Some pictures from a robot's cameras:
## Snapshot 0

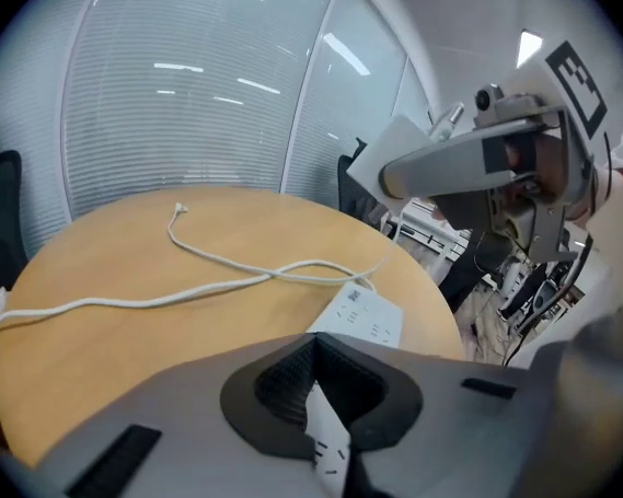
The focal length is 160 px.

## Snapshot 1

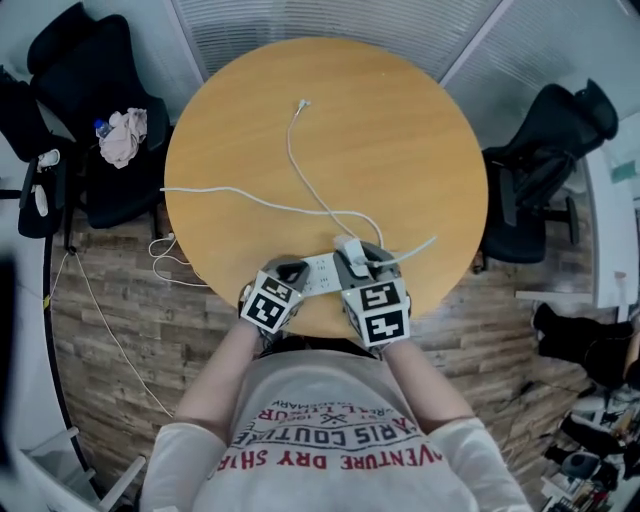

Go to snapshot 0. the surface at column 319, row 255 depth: 0.327 meters
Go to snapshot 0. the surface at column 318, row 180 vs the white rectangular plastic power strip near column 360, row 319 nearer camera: the white rectangular plastic power strip near column 360, row 319
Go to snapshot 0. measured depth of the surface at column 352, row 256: 0.358 meters
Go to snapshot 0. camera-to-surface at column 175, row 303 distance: 0.152 meters
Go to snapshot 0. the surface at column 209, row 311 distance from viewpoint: 0.159 meters
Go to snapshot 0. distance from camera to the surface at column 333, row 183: 1.249 meters
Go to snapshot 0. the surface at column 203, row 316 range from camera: 0.150 meters
